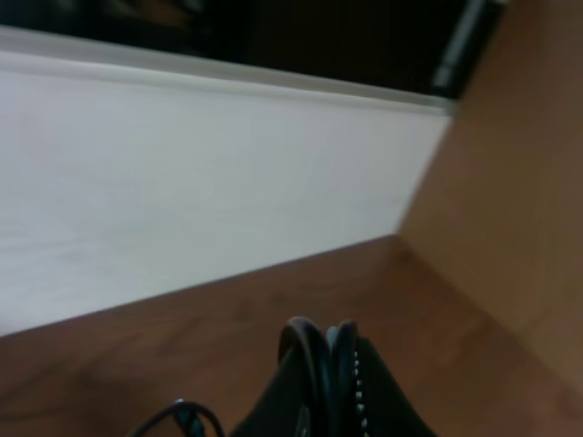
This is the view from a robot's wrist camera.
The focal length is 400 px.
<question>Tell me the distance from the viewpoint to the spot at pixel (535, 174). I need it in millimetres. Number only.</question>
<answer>777</answer>
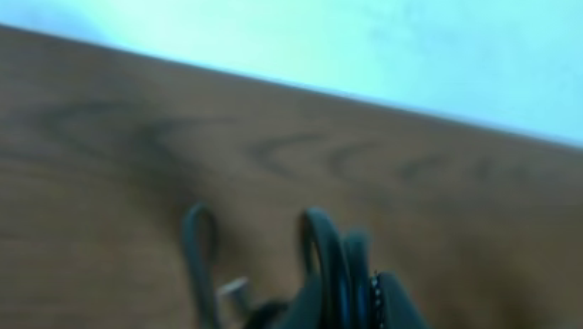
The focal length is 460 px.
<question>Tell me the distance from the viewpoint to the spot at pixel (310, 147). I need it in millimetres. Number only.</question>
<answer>548</answer>
